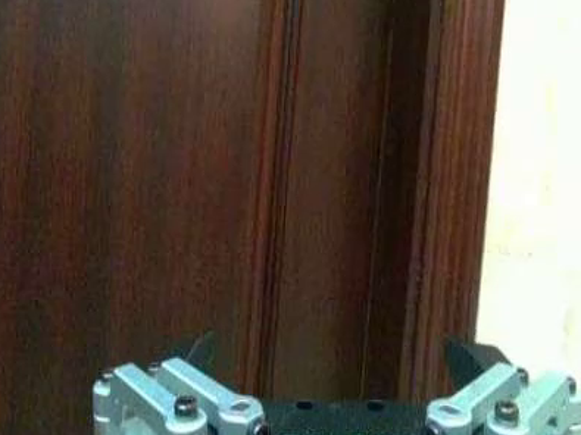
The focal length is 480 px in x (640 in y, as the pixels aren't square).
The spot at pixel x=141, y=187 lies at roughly 0.521 meters from the camera.
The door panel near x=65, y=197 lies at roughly 0.504 meters from the camera.
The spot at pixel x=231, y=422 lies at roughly 0.124 meters from the camera.
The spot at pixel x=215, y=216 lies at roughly 0.543 meters from the camera.
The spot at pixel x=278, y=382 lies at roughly 0.577 meters from the camera.
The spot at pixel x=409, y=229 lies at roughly 0.505 meters from the camera.
